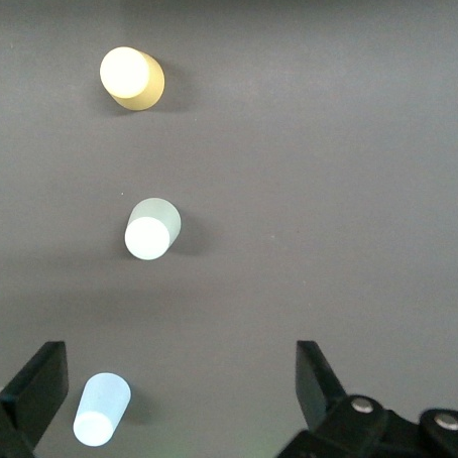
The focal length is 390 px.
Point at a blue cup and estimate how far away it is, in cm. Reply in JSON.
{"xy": [102, 409], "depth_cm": 56.0}
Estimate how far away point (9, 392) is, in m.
0.116
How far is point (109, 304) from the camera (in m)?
0.604
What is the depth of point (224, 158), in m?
0.555
